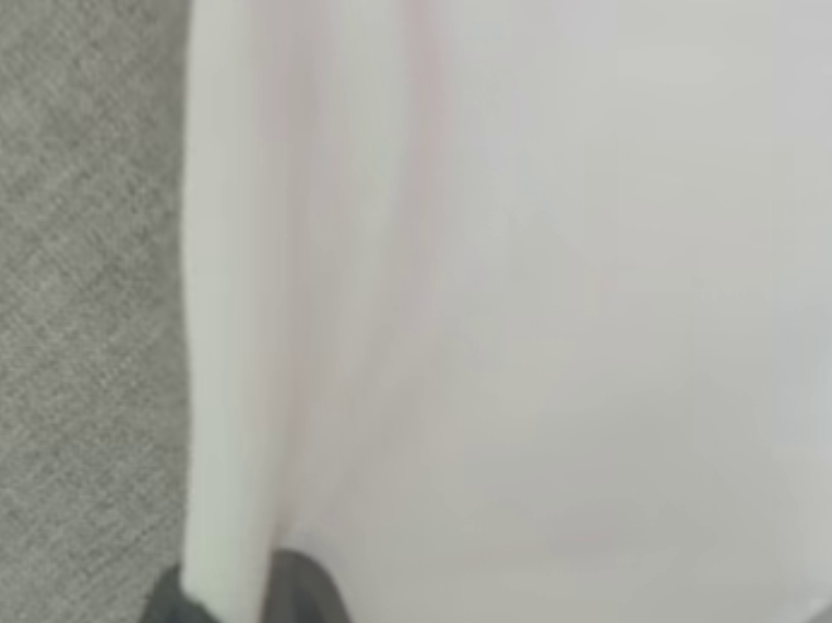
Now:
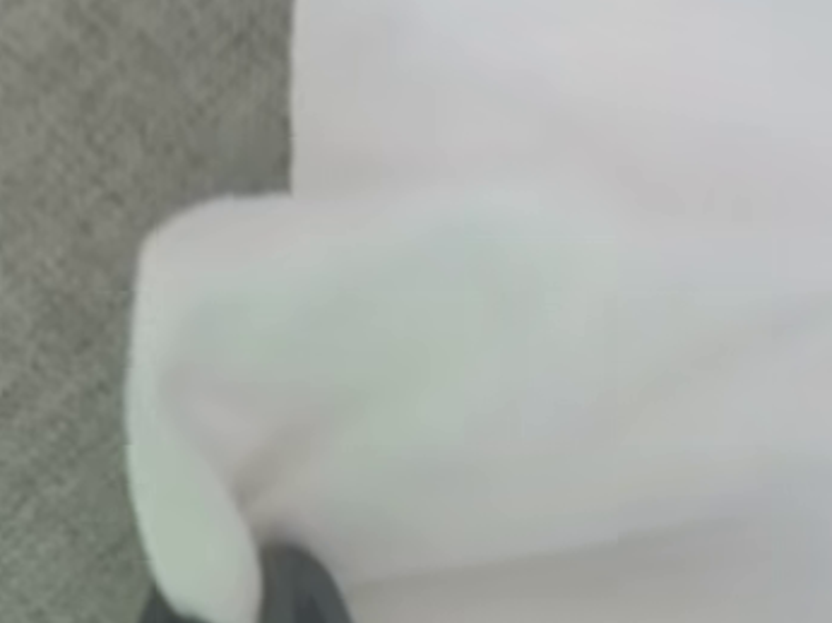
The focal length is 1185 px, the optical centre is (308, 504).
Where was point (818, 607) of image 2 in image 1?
[555, 321]
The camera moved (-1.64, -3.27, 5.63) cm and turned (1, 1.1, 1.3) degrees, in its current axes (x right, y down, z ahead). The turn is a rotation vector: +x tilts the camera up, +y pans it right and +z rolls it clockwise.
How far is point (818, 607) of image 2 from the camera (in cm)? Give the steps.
Match in image 1: (555, 321)
Lens distortion: small
With the camera's turn undone = (555, 321) rotated by (-1, -1.1, -1.3) degrees = (527, 338)
Parallax in x = 527 - 818 = -291 px
Pixels from centre = 527 - 308 = 219 px
Depth = (focal length * move right - pixels from centre * move ahead) / parallax = (1185 * (-1.64) - 219 * 5.63) / (-291) = (-1943.4 - 1232.97) / (-291) = -3176.37 / (-291) = 10.9 cm
